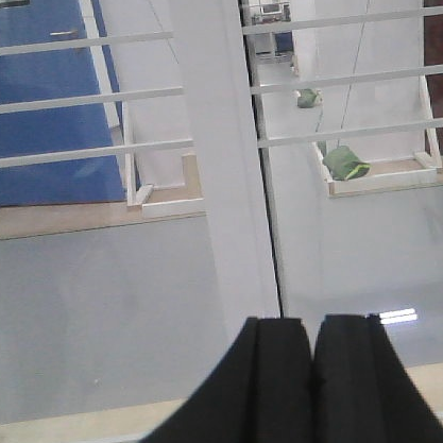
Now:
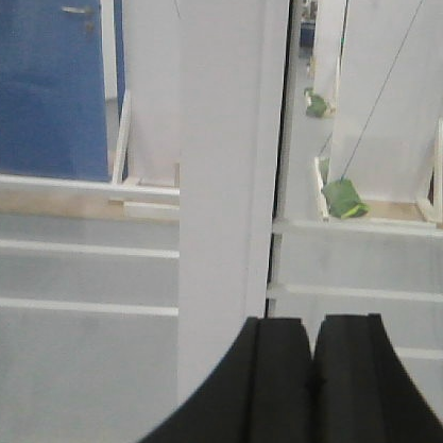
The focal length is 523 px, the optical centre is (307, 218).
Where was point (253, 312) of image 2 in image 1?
[241, 101]
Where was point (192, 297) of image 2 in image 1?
[194, 97]
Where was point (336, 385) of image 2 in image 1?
on the gripper
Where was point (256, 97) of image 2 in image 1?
out of view
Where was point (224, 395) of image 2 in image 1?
on the gripper
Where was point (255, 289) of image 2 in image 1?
[238, 80]
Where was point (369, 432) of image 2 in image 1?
on the gripper
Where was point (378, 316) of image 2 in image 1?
on the gripper
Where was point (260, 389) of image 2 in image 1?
on the gripper
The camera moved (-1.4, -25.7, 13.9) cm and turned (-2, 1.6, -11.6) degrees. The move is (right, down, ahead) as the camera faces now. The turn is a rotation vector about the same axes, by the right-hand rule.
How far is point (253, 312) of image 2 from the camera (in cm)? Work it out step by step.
Match in image 1: (241, 101)
Lens distortion: small
With the camera's turn undone = (241, 101) rotated by (2, -1.6, 11.6) degrees = (253, 69)
Disparity in y = 69 − 312 = -243 px
Pixels from centre = 69 − 218 = -149 px
Depth = (focal length × move down − pixels from centre × move ahead) ÷ disparity = (523 × (-25.7) − (-149) × 13.9) ÷ (-243) = (-13441.1 − (-2071.1)) ÷ (-243) = -11370 ÷ (-243) = 46.8 cm
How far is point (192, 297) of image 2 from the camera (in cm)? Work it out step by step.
Match in image 1: (194, 97)
Lens distortion: small
With the camera's turn undone = (194, 97) rotated by (2, -1.6, 11.6) degrees = (207, 55)
Disparity in y = 55 − 297 = -242 px
Pixels from centre = 55 − 218 = -163 px
Depth = (focal length × move down − pixels from centre × move ahead) ÷ disparity = (523 × (-25.7) − (-163) × 13.9) ÷ (-242) = (-13441.1 − (-2265.7)) ÷ (-242) = -11175.4 ÷ (-242) = 46.2 cm
